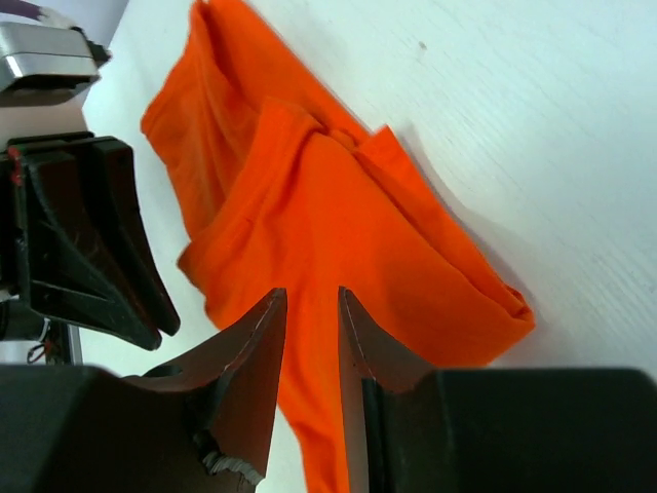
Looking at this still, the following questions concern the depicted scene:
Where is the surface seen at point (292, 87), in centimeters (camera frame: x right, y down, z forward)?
(-2.7, -12.0, 29.2)

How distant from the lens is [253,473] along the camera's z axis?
0.285 feet

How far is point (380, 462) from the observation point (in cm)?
5.8

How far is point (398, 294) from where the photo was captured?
0.583ft

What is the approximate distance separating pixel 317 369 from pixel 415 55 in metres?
0.187

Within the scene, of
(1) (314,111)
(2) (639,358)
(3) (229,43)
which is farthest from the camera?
(3) (229,43)

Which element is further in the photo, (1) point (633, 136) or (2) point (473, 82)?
(2) point (473, 82)

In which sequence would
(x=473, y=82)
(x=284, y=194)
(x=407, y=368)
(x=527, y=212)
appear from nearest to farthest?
(x=407, y=368), (x=527, y=212), (x=473, y=82), (x=284, y=194)

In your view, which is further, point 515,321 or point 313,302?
point 313,302

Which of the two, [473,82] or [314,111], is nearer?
[473,82]

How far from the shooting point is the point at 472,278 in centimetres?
16.2

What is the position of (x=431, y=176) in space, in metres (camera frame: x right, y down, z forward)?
(0.055, -0.041, 0.214)

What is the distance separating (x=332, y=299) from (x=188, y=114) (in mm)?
271

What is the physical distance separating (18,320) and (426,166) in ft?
2.025

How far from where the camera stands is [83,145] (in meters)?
0.232

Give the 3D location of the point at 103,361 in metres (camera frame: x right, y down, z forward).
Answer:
(-0.271, 0.130, 0.478)

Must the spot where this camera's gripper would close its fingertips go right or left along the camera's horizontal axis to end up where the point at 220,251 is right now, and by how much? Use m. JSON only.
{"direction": "left", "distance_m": 0.068}

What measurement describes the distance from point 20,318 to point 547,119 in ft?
2.222

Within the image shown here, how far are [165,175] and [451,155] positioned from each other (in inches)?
12.76

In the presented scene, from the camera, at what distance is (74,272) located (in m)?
0.233

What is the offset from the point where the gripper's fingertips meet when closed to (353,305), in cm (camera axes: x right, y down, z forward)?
(1.4, -0.1, -2.8)

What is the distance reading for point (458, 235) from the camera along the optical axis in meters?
0.175

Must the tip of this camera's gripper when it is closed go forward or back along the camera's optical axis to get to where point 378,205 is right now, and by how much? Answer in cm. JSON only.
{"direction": "forward", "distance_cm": 4.6}

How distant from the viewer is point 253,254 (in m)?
0.255

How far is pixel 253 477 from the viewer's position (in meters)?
0.087

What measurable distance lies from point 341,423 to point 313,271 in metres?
0.082

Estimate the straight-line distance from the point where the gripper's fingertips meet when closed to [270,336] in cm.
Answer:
4.4
